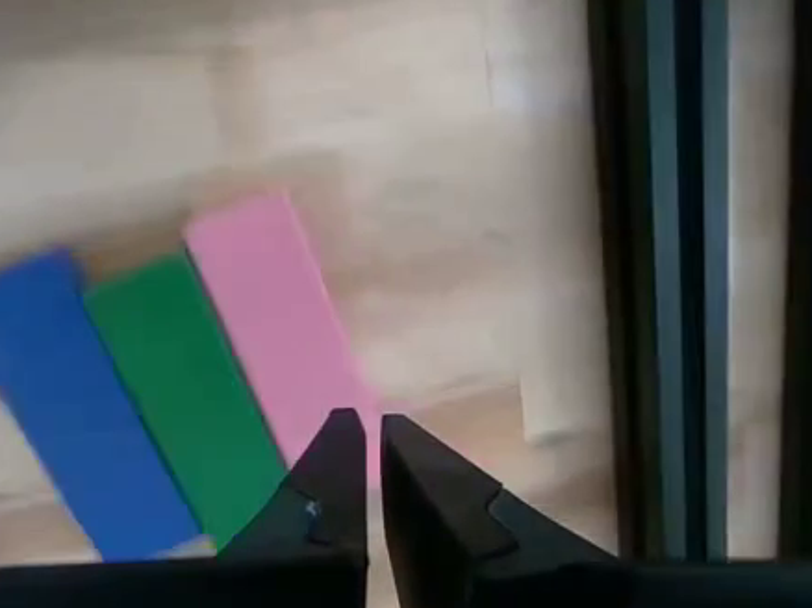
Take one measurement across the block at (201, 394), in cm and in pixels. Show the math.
Actual size ≈ 2.5 cm
Opposite edges: (144, 422), (241, 376)
Size in the image = √((241 − 144)² + (422 − 376)²) = 107 px
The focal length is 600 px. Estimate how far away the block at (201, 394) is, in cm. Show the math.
Distance from the camera = focal length × actual size ÷ size in the image = 600 × 2.5 ÷ 107 = 14.0 cm
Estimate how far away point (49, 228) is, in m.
0.136
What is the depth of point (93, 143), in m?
0.133
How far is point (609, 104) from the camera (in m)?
0.146
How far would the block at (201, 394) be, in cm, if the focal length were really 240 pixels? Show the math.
Distance from the camera = focal length × actual size ÷ size in the image = 240 × 2.5 ÷ 107 = 5.6 cm
